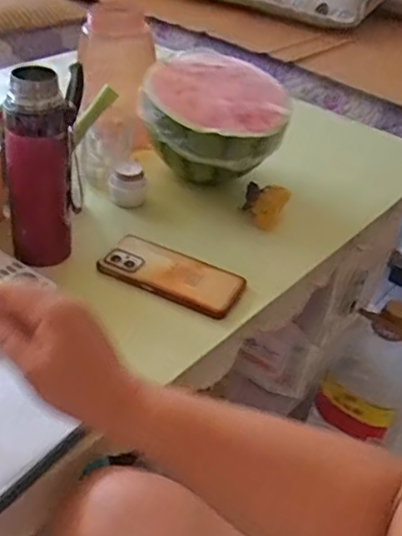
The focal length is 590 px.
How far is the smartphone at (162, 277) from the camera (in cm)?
68.7
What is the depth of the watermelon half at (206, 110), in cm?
82.9
